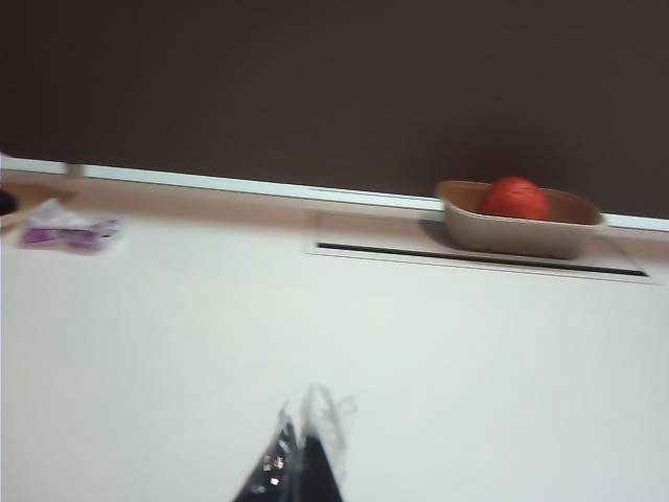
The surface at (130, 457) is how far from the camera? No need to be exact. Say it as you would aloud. Two hundred sixty-nine millimetres
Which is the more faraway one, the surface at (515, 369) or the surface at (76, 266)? The surface at (76, 266)
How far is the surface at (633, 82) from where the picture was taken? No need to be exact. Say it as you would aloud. Five hundred forty-eight millimetres
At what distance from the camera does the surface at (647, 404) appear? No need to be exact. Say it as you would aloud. Three hundred fifty millimetres
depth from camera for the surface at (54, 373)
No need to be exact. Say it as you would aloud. Three hundred eighteen millimetres
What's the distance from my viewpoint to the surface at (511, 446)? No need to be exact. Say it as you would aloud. Three hundred four millimetres
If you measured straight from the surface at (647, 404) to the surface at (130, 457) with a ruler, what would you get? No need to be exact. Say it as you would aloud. Three hundred fifty-three millimetres
